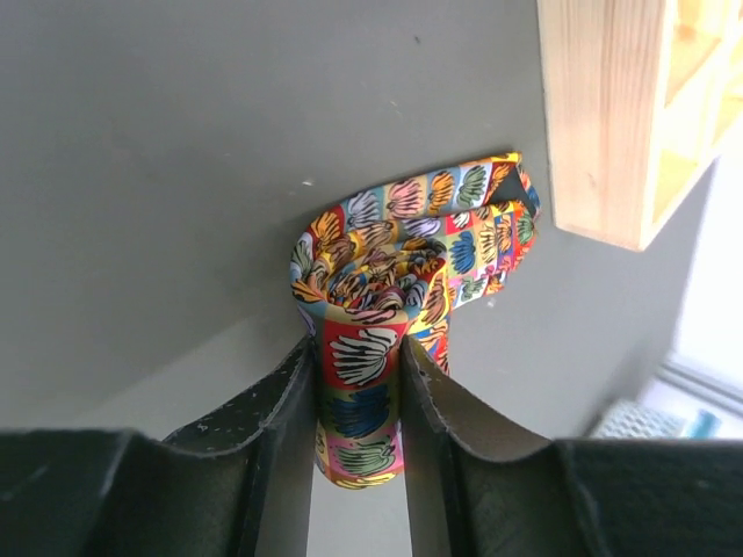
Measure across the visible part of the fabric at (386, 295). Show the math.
Physical span ≈ 6.3 cm
Opposite edges: (296, 244), (447, 330)
Apparent span = √((447 - 296)² + (330 - 244)²) = 174 px
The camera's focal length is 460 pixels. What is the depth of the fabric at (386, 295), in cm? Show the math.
Distance from the camera = focal length · physical span / apparent span = 460 · 6.3 / 174 = 16.7 cm
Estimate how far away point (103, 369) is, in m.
0.13
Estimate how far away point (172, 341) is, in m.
0.14
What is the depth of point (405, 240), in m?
0.18
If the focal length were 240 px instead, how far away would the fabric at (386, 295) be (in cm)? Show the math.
Distance from the camera = focal length · physical span / apparent span = 240 · 6.3 / 174 = 8.7 cm
